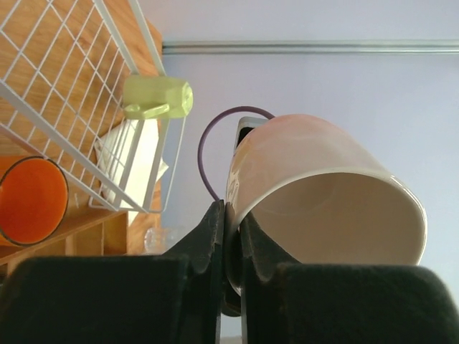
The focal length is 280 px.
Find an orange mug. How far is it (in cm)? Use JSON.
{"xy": [34, 186], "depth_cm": 31.0}
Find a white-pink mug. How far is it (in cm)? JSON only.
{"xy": [314, 190], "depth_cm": 18.0}
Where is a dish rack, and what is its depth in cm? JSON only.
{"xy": [61, 89], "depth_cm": 41.4}
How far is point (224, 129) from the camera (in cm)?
86.7
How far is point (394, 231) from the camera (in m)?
0.137
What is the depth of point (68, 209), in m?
0.438
